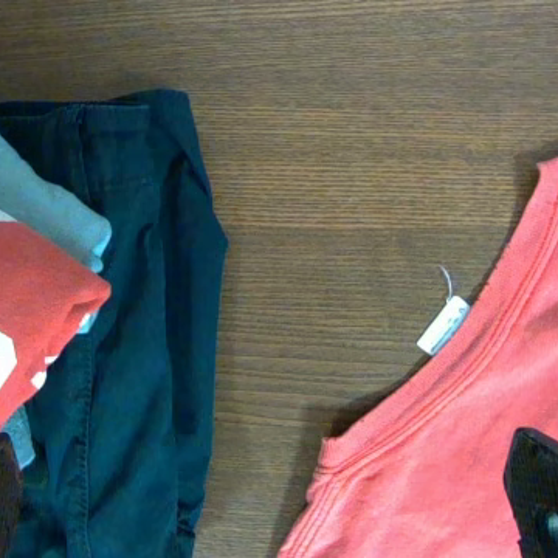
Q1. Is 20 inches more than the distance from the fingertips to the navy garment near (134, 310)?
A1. yes

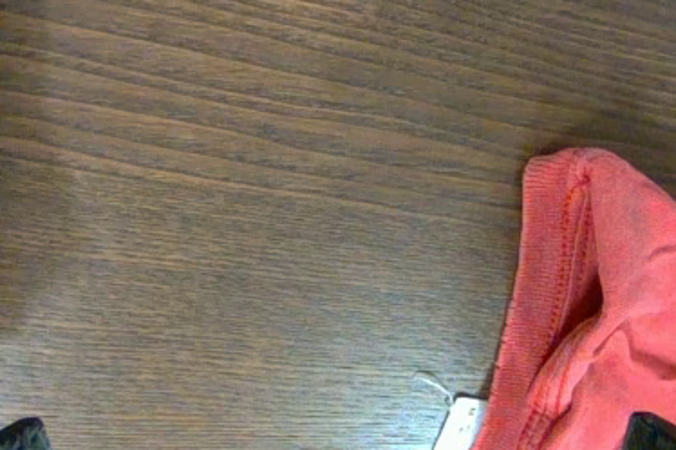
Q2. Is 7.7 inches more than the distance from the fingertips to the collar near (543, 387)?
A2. yes

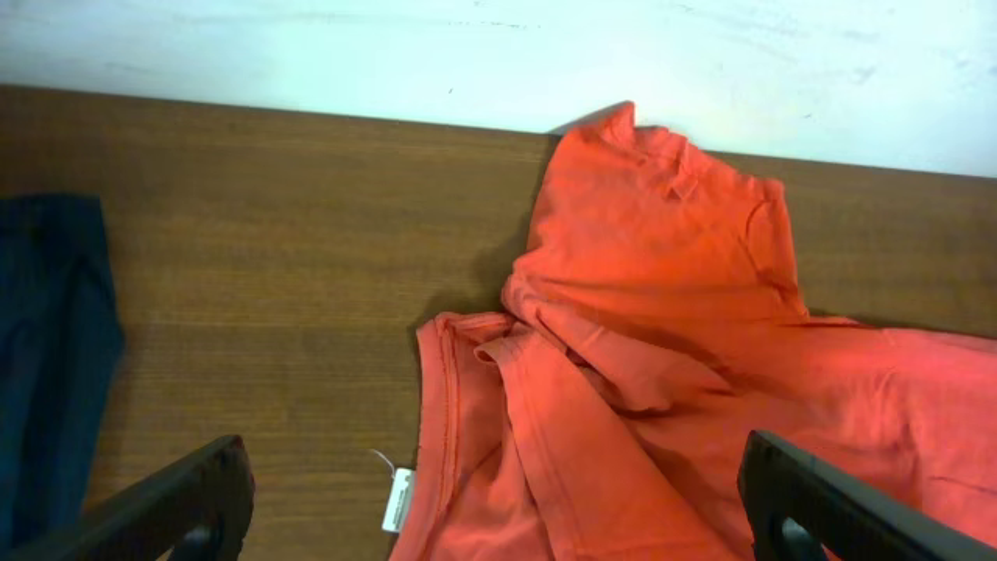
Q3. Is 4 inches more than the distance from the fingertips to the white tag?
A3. no

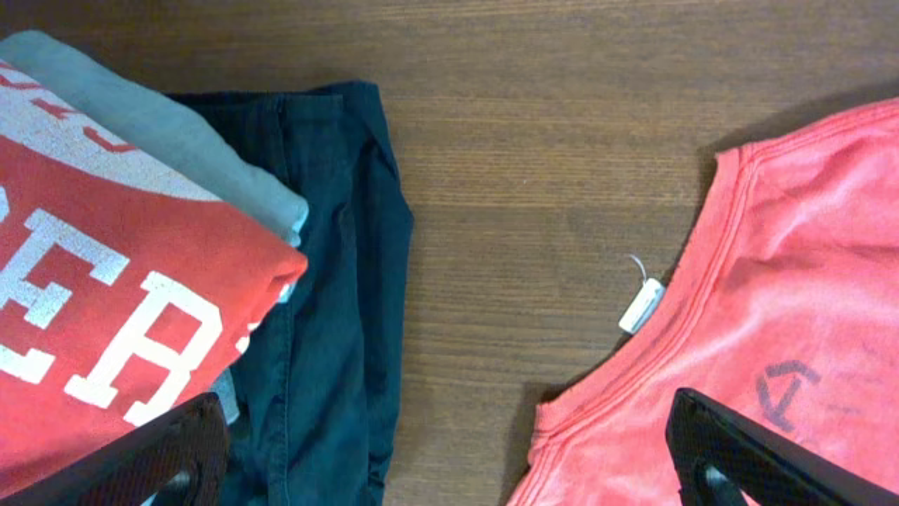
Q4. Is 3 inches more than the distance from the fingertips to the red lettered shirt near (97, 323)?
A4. no

